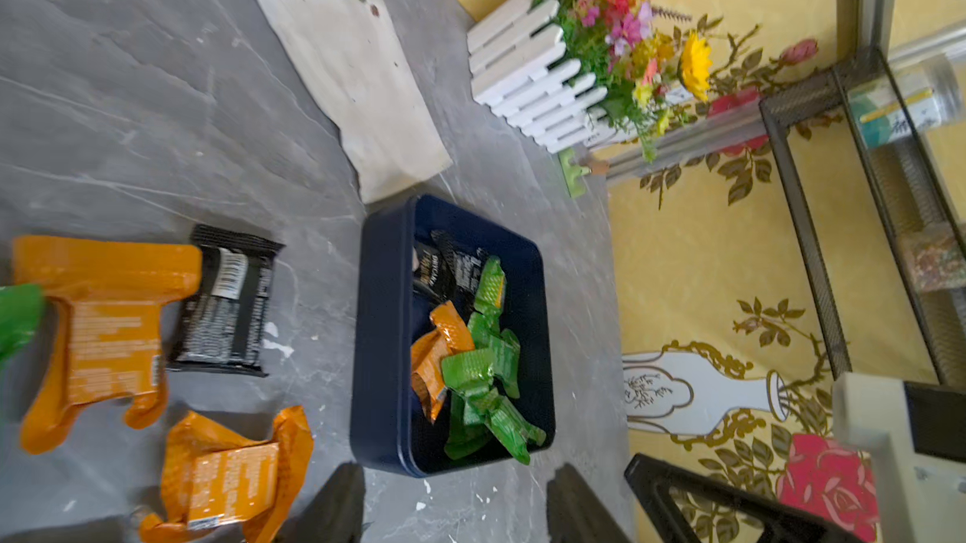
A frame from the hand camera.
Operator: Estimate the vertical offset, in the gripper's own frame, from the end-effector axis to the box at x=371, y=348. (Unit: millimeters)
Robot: down by 86 mm
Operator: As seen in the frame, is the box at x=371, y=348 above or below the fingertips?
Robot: above
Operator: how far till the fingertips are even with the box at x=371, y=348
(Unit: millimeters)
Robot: 159 mm
